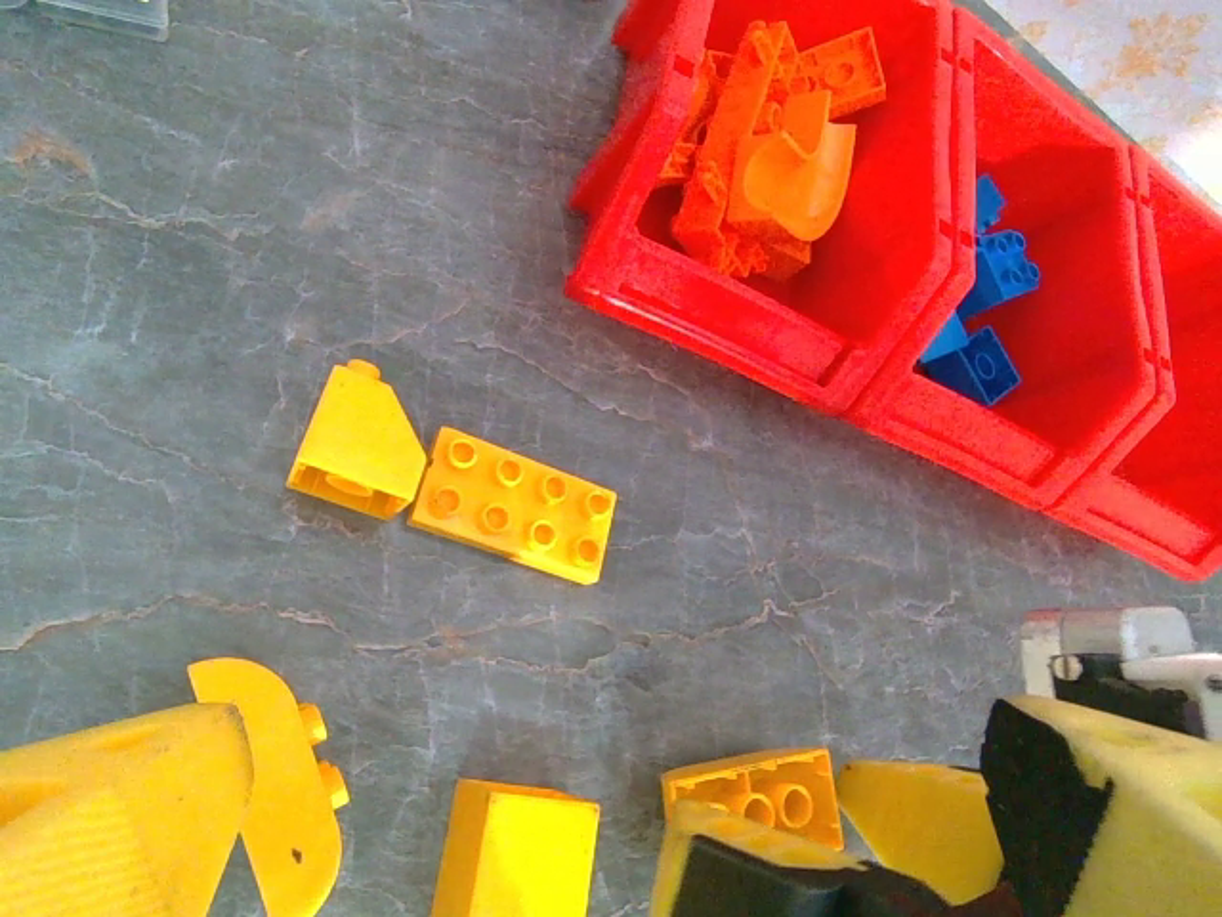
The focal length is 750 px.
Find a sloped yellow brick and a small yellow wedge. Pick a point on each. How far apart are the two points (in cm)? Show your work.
Sloped yellow brick: at (516, 851), depth ≈ 19.0 cm
Small yellow wedge: at (358, 444), depth ≈ 19.8 cm
Difference in the image plane ≈ 11.2 cm
Depth difference = 19.8 - 19.0 = 0.8 cm
Distance = √(difference in the image plane² + depth difference²) = √(11.2² + 0.8²) = 11.2 cm
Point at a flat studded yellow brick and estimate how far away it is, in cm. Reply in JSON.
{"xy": [512, 505], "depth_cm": 23.7}
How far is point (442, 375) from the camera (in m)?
0.25
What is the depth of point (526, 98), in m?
0.29
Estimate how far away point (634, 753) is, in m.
0.24
